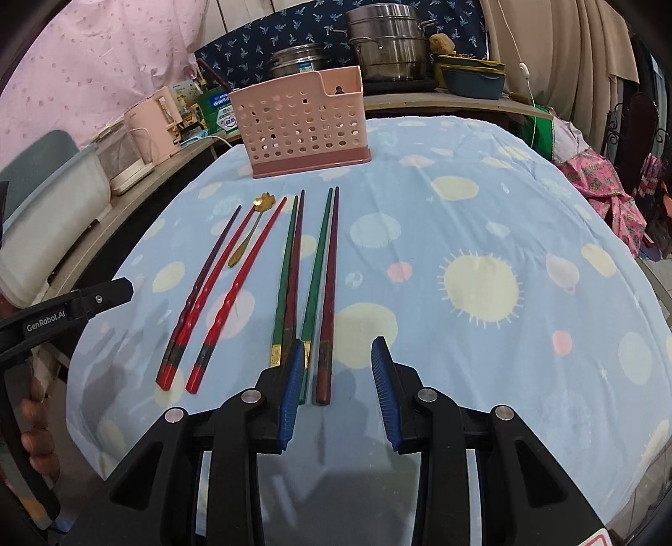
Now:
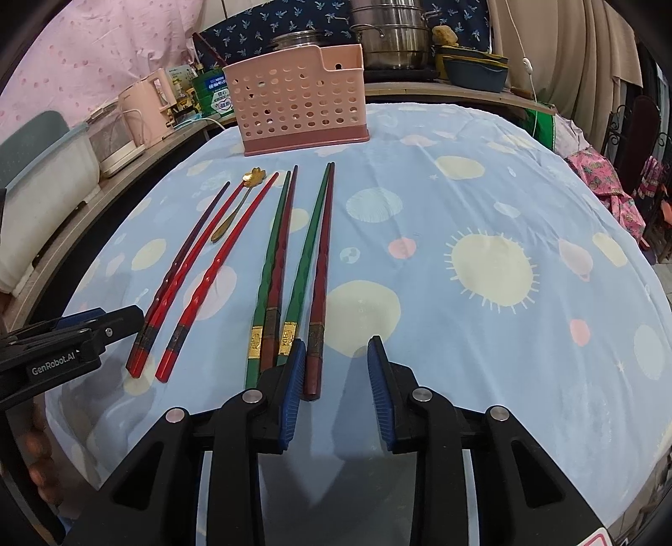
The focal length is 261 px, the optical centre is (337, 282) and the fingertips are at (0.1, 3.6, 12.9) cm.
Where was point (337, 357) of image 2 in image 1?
[344, 370]
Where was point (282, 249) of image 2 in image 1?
[294, 274]
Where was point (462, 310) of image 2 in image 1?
[451, 327]
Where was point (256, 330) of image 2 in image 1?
[276, 348]
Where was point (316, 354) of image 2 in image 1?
[326, 367]
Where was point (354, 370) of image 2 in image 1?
[359, 381]
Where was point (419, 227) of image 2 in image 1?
[416, 250]
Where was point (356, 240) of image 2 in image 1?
[359, 265]
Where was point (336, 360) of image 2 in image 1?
[343, 372]
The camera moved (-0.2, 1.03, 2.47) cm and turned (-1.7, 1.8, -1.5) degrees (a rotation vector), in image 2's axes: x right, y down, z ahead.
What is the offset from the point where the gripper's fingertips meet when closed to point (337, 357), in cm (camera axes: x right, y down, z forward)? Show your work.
In image 1: (344, 370)
Lens distortion: small
Corrected for the turn = (344, 370) rotated by (1.7, -1.8, 1.5) degrees = (334, 361)
Parallax in y = 361 - 357 = 4 px, too small to triangulate
Depth by eye ≈ 12.6 cm
Right of the camera = (x - centre x) · depth / focal length = (337 - 337) · 12.6 / 261 = 0.0 cm
Down from the camera = (y - centre y) · depth / focal length = (357 - 282) · 12.6 / 261 = 3.6 cm
From the fingertips = (right, down, depth) - fingertips = (0.0, 3.6, 12.6) - (0.1, 3.6, 12.9) = (-0.1, 0.0, -0.3) cm
Between the fingers? yes
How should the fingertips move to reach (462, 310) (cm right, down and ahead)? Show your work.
In image 1: (451, 327)
Lens distortion: small
Corrected for the turn = (451, 327) rotated by (1.7, -1.8, 1.5) degrees = (440, 321)
Parallax in x = 440 - 462 = -22 px
Pixels from centre = 440 - 337 = 103 px
Depth = (focal length · move right - pixels from centre · move ahead) / parallax = (261 · (-0.2) - 103 · 2.47) / (-22) = (-52.2 - 254.41) / (-22) = -306.61 / (-22) = 13.9 cm
Right of the camera ≈ 7.2 cm
Down from the camera ≈ 1.6 cm
From the fingertips = (right, down, depth) - fingertips = (7.2, 1.6, 13.9) - (0.1, 3.6, 12.9) = (7.1, -2.0, 1.0) cm
Between the fingers? no
